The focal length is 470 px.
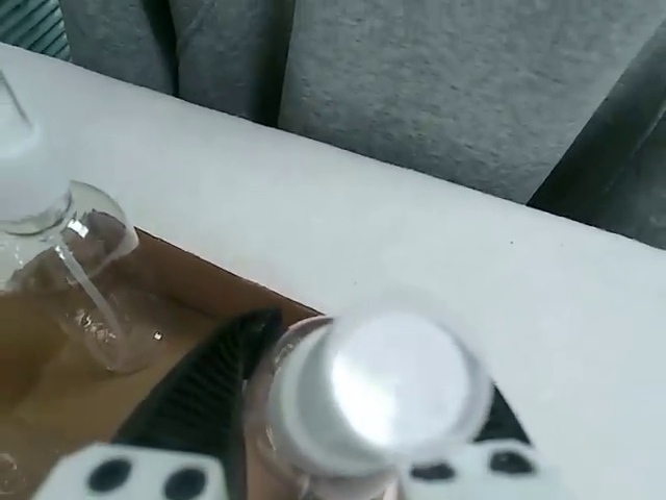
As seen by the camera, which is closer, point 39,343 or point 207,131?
point 39,343

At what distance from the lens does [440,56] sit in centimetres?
30.4

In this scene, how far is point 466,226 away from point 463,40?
0.115 meters

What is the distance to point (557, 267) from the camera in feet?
0.958

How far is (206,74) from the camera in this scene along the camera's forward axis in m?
0.382

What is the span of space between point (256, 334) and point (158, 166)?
214mm

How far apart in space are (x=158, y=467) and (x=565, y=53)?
0.994ft

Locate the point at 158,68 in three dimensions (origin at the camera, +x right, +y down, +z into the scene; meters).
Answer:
(-0.149, -0.148, 0.383)

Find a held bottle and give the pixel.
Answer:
(375,391)

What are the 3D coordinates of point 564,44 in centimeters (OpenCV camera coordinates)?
(13.1, -12.1, 27.6)

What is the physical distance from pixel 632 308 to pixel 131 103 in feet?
1.133

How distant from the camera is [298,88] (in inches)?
13.93

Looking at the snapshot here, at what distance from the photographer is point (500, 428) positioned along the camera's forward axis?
0.083 m

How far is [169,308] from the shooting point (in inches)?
9.38

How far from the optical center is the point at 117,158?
29.2 centimetres

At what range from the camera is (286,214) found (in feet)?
0.940

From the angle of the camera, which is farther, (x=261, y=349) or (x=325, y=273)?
(x=325, y=273)
